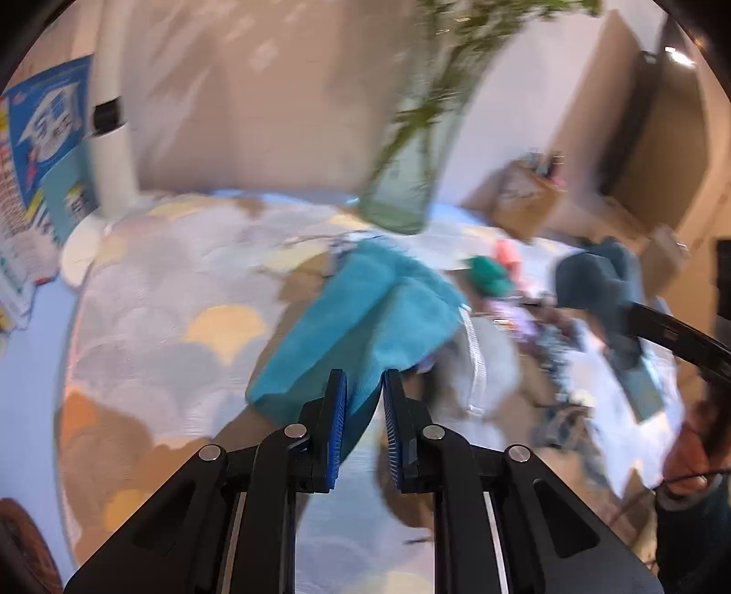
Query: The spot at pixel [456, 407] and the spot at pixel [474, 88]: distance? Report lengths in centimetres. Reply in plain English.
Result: Approximately 30.3 centimeters.
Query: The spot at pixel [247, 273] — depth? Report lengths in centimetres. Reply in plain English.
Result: Roughly 21.3 centimeters from the viewpoint.
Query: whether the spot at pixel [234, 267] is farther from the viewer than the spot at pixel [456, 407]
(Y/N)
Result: Y.
